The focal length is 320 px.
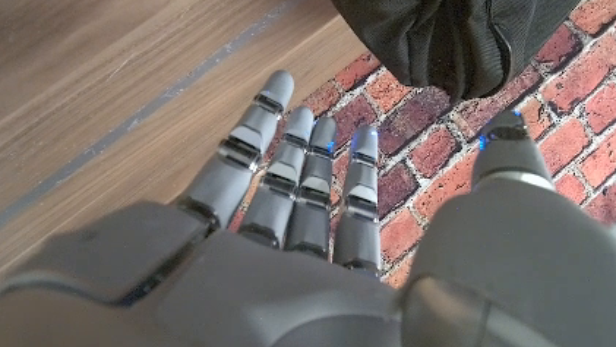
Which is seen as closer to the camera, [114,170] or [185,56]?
[185,56]

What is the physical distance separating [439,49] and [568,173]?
502 millimetres

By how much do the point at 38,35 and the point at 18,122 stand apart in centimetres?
7.5

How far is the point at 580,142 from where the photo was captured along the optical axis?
554 mm

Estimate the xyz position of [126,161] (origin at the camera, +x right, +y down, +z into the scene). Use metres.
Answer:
(-0.200, -0.012, 0.386)

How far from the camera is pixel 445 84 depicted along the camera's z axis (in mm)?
271

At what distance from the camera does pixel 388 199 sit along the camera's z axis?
58.3 cm

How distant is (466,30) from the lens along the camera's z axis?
0.680 feet

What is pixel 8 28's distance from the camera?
7.77 inches

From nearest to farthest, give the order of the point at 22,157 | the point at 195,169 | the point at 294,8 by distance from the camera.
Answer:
the point at 22,157
the point at 294,8
the point at 195,169

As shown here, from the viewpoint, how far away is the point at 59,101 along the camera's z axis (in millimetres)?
260

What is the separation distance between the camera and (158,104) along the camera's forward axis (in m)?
0.337

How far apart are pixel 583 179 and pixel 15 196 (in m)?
0.803

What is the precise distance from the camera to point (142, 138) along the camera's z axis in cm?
36.8

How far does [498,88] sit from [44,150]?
382 mm

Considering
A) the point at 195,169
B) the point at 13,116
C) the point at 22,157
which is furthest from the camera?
the point at 195,169

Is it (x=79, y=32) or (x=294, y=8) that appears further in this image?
(x=294, y=8)

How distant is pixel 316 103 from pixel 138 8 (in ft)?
1.278

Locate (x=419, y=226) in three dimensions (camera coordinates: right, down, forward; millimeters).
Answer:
(204, 89, 573)

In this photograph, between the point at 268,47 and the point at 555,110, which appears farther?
the point at 555,110

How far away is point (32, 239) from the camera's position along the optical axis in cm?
39.4

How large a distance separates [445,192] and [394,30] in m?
0.414

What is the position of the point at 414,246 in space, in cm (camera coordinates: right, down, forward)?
(19.6, 12.3, 57.1)
